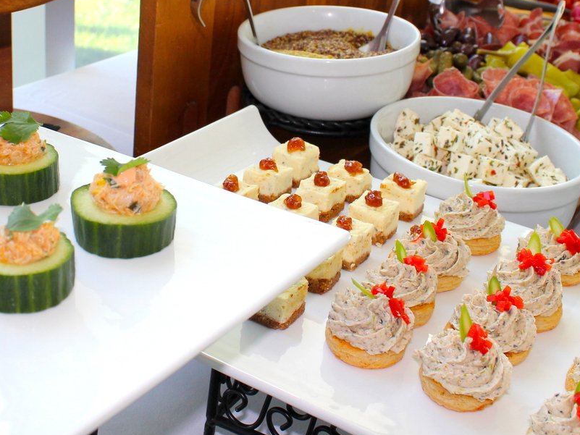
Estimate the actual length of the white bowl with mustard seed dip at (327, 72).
0.18 m
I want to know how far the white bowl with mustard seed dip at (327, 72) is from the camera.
1.29 m
